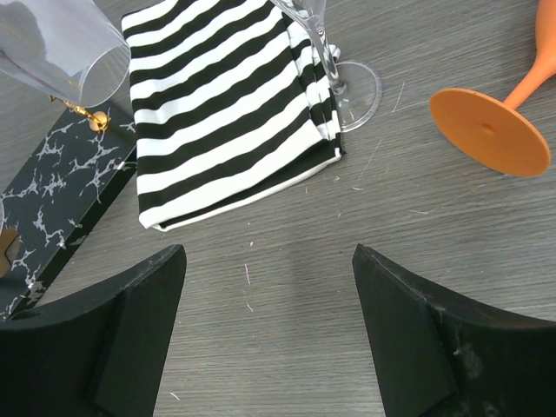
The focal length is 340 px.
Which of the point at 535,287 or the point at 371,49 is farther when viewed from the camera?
the point at 371,49

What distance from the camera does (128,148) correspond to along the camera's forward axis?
1.131ft

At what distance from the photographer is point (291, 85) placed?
11.52 inches

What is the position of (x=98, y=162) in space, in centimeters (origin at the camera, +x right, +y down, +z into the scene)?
(-18.4, -5.2, 35.6)

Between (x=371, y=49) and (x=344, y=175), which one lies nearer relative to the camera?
(x=344, y=175)

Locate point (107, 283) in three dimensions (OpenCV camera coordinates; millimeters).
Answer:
(-48, 21, 99)

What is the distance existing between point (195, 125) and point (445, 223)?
0.237 m

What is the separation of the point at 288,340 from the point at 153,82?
0.297 meters

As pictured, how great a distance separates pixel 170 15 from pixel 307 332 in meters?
0.378

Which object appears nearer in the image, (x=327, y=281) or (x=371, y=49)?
(x=327, y=281)

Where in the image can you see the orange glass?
[491, 130]

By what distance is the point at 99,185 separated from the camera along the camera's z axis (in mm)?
346

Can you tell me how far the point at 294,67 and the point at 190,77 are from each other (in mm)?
119

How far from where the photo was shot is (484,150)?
218 mm

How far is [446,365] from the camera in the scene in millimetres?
72

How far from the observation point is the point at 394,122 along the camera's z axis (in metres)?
0.264

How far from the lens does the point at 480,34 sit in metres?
0.256

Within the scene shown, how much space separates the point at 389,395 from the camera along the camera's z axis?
10.7cm
